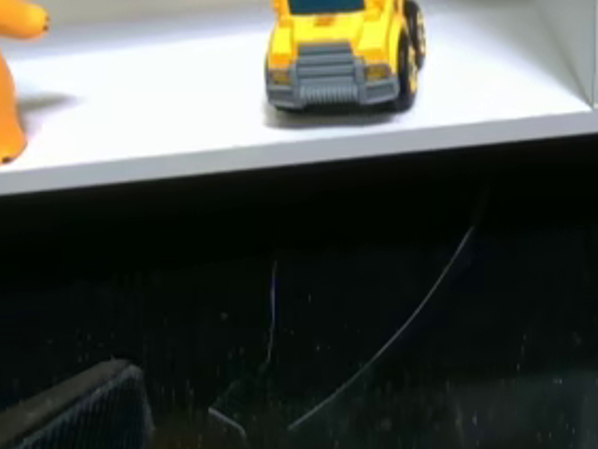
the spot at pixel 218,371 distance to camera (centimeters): 33.2
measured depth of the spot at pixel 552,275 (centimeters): 33.6
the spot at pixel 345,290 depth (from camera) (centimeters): 36.1
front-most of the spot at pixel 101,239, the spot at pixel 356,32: spot at pixel 356,32
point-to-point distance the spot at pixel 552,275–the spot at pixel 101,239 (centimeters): 27.0
